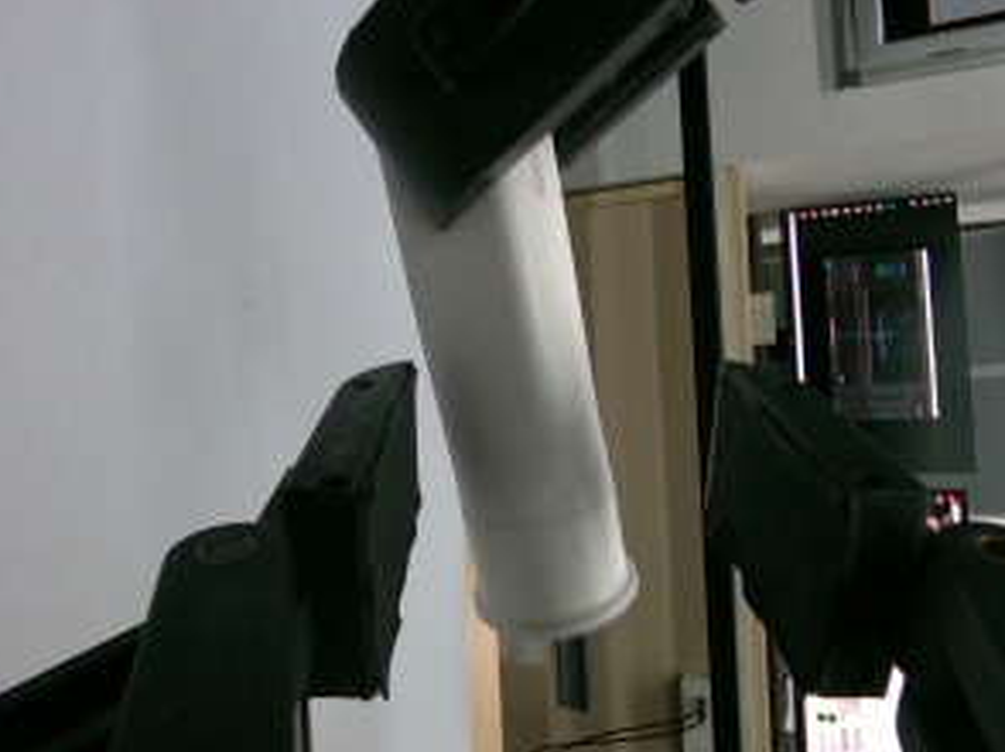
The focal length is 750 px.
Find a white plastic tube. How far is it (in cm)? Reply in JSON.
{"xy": [490, 268], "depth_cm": 9.7}
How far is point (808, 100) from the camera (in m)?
1.33
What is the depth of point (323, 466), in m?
0.07
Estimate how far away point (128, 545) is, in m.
0.20
